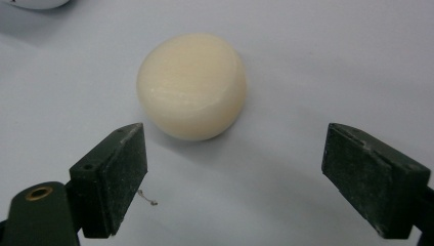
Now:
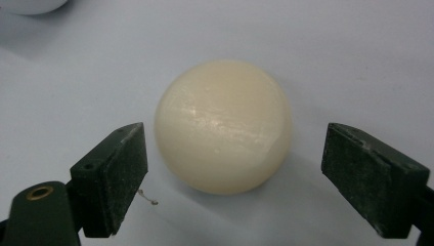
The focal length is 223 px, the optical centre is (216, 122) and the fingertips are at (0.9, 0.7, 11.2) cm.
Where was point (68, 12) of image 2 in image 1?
[70, 9]
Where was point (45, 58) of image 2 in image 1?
[49, 45]
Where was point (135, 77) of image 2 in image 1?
[126, 58]
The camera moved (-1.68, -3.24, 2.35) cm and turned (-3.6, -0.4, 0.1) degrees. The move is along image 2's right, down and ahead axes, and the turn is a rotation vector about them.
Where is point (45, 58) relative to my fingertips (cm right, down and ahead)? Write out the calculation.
Match in image 1: (49, 45)
Lens distortion: small
With the camera's turn undone = (49, 45) rotated by (3.6, 0.4, -0.1) degrees = (47, 30)
Parallax in y = 30 - 58 = -28 px
Pixels from centre = 30 - 122 = -92 px
Depth = (focal length * move down - pixels from centre * move ahead) / parallax = (223 * (-3.24) - (-92) * 2.35) / (-28) = (-722.52 - (-216.2)) / (-28) = -506.32 / (-28) = 18.1 cm
Right of the camera = (x - centre x) * depth / focal length = (45 - 216) * 18.1 / 223 = -13.9 cm
Down from the camera = (y - centre y) * depth / focal length = (58 - 122) * 18.1 / 223 = -5.2 cm
Offset = (right, down, depth) - fingertips = (-13.9, -5.2, 18.1) - (0.9, 0.7, 11.2) = (-14.8, -5.9, 6.9) cm
Would the fingertips close on that exact spot? no
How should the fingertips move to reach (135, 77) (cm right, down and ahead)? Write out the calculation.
Match in image 1: (126, 58)
Lens distortion: small
With the camera's turn undone = (126, 58) rotated by (3.6, 0.4, -0.1) degrees = (126, 43)
Parallax in y = 43 - 77 = -34 px
Pixels from centre = 43 - 122 = -79 px
Depth = (focal length * move down - pixels from centre * move ahead) / parallax = (223 * (-3.24) - (-79) * 2.35) / (-34) = (-722.52 - (-185.65)) / (-34) = -536.87 / (-34) = 15.8 cm
Right of the camera = (x - centre x) * depth / focal length = (135 - 216) * 15.8 / 223 = -5.7 cm
Down from the camera = (y - centre y) * depth / focal length = (77 - 122) * 15.8 / 223 = -3.2 cm
Offset = (right, down, depth) - fingertips = (-5.7, -3.2, 15.8) - (0.9, 0.7, 11.2) = (-6.6, -3.9, 4.6) cm
Would the fingertips close on that exact spot? no
